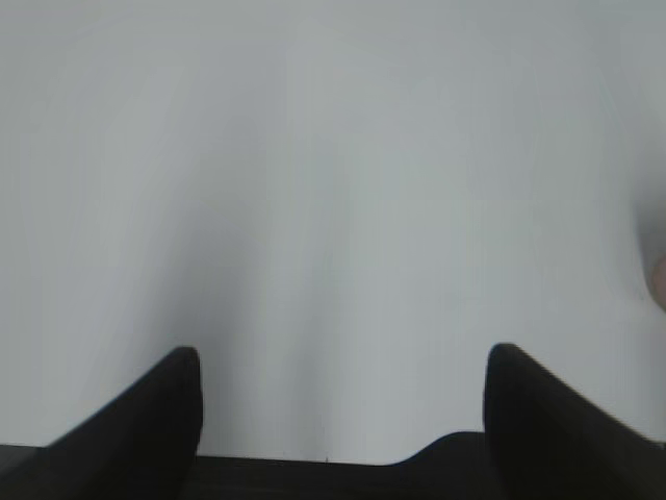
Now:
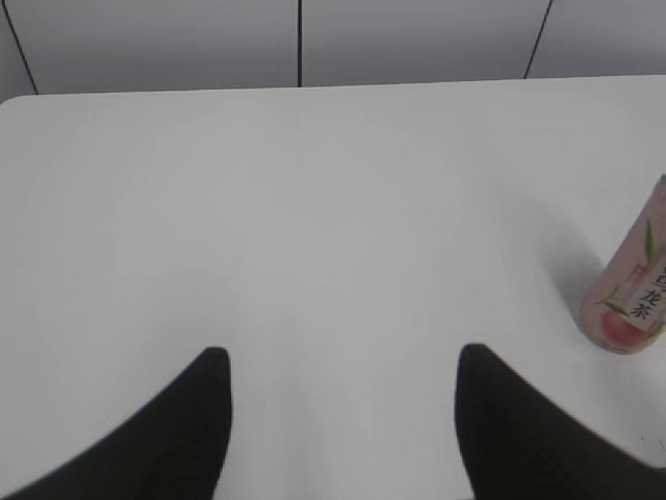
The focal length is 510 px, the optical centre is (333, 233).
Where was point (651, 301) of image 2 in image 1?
out of view
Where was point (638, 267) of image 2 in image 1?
out of view
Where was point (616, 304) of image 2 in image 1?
out of view
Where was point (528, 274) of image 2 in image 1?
[610, 209]
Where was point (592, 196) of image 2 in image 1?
out of view
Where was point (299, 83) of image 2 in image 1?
out of view
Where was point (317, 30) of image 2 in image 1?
out of view
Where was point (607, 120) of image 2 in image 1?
out of view
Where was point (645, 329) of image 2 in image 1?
out of view
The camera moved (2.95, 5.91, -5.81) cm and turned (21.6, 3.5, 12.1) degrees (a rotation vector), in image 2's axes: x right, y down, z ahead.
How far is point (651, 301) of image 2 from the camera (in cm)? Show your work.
Same point in image 1: out of view, so can't triangulate
Estimated depth: about 39.3 cm
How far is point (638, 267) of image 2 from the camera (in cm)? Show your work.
Same point in image 1: out of view, so can't triangulate
Estimated depth: about 39.5 cm
